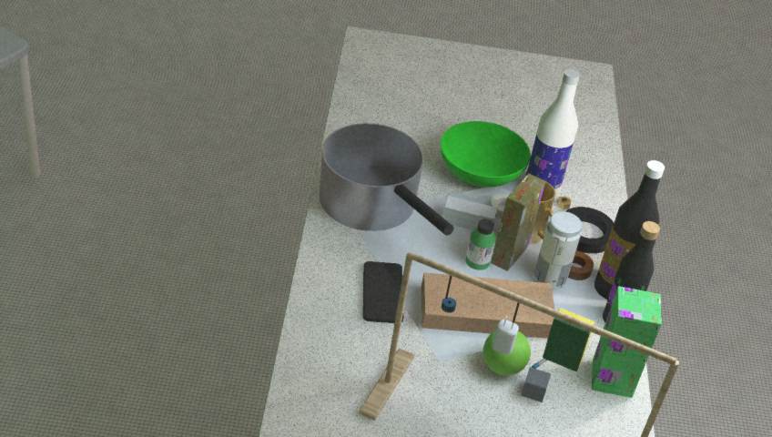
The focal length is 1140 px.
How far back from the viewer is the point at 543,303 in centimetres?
208.3

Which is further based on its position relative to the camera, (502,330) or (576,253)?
(576,253)

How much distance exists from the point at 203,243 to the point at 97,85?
84.3 centimetres

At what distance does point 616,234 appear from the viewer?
2078 mm

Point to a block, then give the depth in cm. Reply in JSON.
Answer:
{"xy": [467, 212], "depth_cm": 224.6}

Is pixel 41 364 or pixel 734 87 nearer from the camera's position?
pixel 41 364

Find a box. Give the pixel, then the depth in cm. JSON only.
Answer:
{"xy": [518, 221], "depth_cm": 210.9}

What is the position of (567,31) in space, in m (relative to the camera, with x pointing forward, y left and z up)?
(4.394, -0.698, 0.719)

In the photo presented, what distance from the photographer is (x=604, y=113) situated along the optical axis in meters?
2.629

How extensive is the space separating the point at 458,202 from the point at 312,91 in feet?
5.695

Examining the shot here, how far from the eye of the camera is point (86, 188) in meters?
3.406

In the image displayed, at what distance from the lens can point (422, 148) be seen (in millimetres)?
2451

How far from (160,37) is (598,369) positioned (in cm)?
255.1

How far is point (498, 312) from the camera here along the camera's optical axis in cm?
205.2

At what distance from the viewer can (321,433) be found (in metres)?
1.853

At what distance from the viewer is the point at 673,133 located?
3964mm

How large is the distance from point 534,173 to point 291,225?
1223 mm

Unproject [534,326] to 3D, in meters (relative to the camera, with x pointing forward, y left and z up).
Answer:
(2.049, -0.267, -0.193)

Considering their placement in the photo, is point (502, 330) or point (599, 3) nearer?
point (502, 330)
